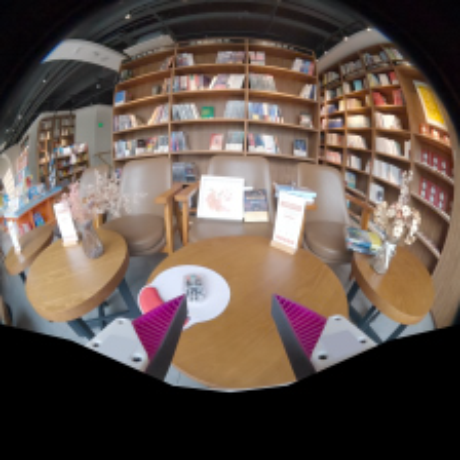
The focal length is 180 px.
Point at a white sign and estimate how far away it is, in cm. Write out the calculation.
Location: (218, 198)
Edges: (200, 197), (243, 197)
Size in pixels = 243 - 200 = 43 px
Real size ~ 28.8 cm
Depth = focal length * real size / size in pixels = 180 * 28.8 / 43 = 120.6 cm
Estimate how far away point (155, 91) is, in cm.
157.8
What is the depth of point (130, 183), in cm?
120.3
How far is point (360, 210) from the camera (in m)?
2.429
